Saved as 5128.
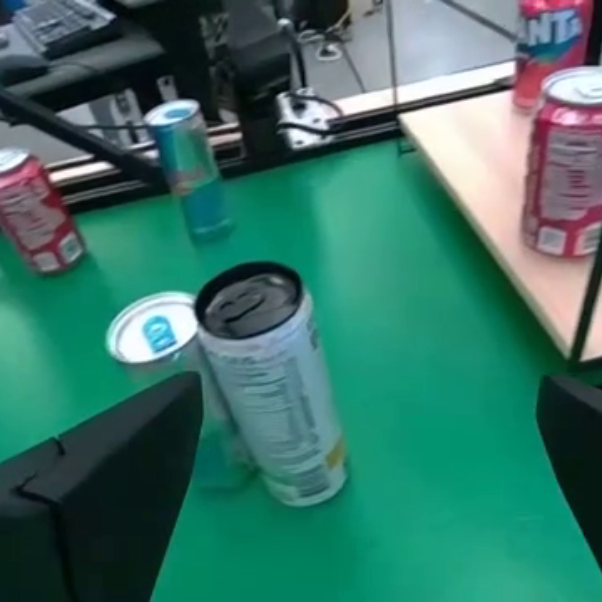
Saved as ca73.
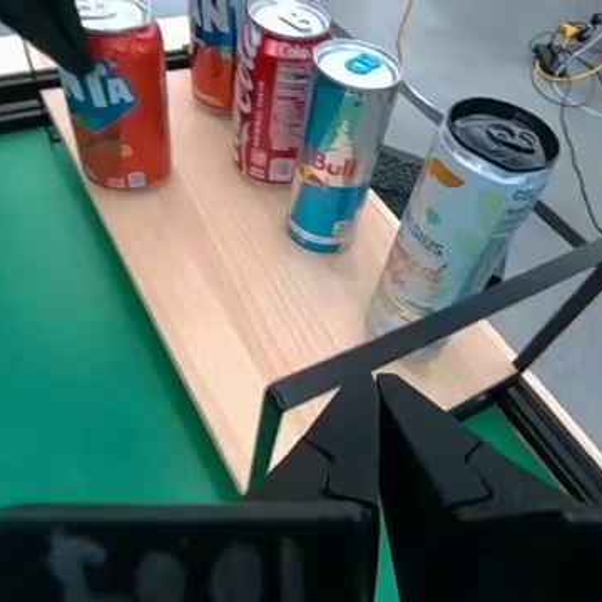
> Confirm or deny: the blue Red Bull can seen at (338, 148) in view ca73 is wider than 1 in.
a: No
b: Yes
b
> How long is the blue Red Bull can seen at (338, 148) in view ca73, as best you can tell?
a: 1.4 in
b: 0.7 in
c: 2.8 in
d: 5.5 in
d
